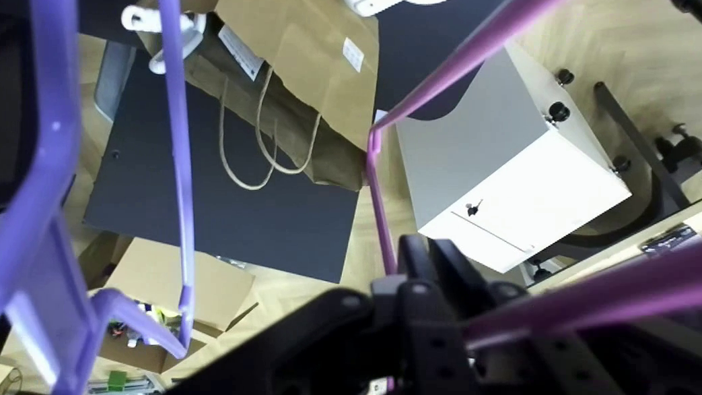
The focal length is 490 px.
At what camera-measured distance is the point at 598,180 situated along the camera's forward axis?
1.380 metres

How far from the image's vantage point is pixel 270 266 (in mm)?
851

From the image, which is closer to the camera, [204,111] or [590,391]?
[590,391]

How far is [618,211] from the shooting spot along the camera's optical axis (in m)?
2.131

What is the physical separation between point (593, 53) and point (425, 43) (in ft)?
3.935

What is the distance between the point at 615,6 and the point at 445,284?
1796 mm

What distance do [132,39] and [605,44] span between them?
1.552 metres

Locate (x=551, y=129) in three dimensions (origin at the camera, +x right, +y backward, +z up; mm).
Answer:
(495, -1238, 166)

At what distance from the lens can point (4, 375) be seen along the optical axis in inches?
55.61

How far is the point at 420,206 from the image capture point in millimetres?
1508

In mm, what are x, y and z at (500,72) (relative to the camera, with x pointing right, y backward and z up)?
(431, -1451, 360)

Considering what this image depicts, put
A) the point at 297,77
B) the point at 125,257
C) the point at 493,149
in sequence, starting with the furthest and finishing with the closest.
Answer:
the point at 125,257
the point at 493,149
the point at 297,77

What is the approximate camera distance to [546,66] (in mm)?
1751

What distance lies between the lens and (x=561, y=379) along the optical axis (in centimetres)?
8.6

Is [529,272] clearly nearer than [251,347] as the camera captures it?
No

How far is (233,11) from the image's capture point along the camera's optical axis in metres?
0.477

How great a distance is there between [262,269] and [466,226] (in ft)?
4.188

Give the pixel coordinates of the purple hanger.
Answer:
(58, 85)
